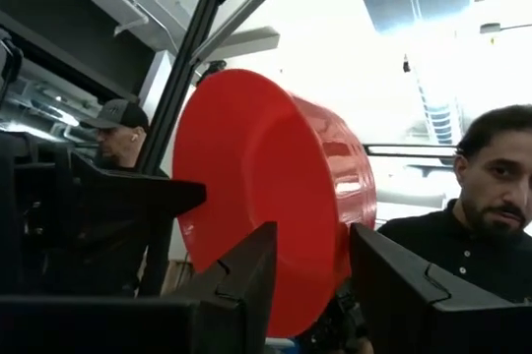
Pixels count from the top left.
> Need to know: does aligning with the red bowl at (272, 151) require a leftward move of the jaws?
yes
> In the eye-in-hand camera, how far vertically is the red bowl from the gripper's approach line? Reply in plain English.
Measured in the wrist cam image, the red bowl's vertical distance from the end effector's aim line is 0.9 centimeters up.
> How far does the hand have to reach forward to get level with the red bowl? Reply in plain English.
Looking down the gripper's axis, the fingertips are behind the red bowl by 7.9 centimeters.
